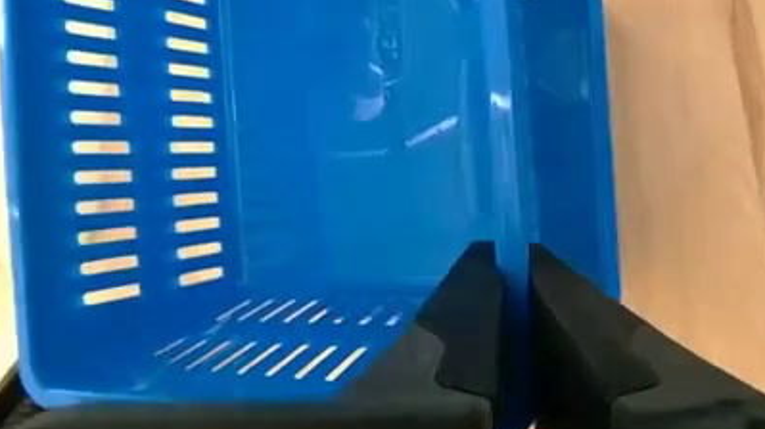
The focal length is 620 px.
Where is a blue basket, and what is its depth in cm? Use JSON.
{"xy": [271, 113], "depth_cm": 18.4}
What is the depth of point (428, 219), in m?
0.170
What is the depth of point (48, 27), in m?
0.145
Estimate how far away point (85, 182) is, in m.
0.148
